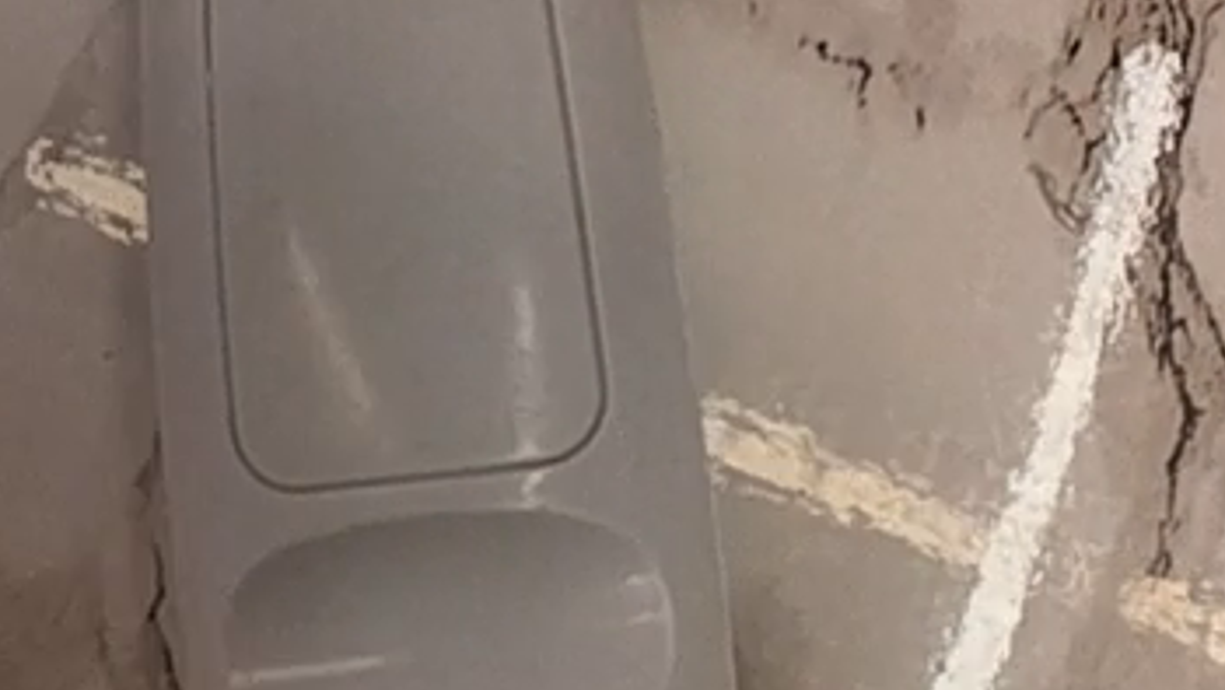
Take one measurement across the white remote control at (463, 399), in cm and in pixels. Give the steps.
Real size ~ 4.3 cm
Endpoints: (157, 428), (690, 378)
Size in pixels = sqrt((690 - 157)**2 + (428 - 378)**2) = 535 px
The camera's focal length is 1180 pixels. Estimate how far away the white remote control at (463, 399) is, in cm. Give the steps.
Distance = focal length * real size / size in pixels = 1180 * 4.3 / 535 = 9.5 cm
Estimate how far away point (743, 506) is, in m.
0.106
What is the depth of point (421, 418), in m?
0.086
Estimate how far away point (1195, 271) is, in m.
0.104
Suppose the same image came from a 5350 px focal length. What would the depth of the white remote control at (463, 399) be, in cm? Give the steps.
Distance = focal length * real size / size in pixels = 5350 * 4.3 / 535 = 43.0 cm
